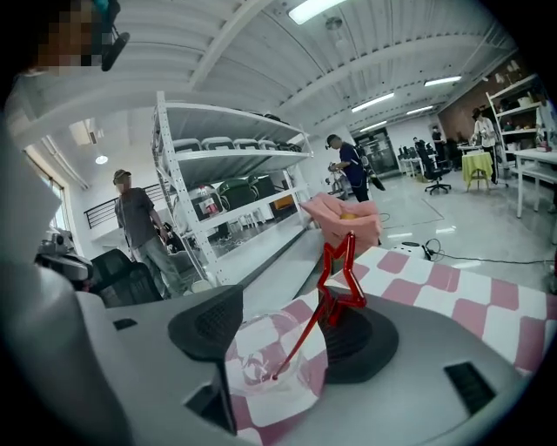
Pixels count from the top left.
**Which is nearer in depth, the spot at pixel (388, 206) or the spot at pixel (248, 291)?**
The spot at pixel (248, 291)

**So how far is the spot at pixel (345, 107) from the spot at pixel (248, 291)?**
5.21 m

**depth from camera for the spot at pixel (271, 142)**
1.45 m

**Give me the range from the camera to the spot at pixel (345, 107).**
3.02 m

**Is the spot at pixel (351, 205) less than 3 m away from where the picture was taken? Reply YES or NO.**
YES

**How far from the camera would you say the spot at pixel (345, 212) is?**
1.48 m

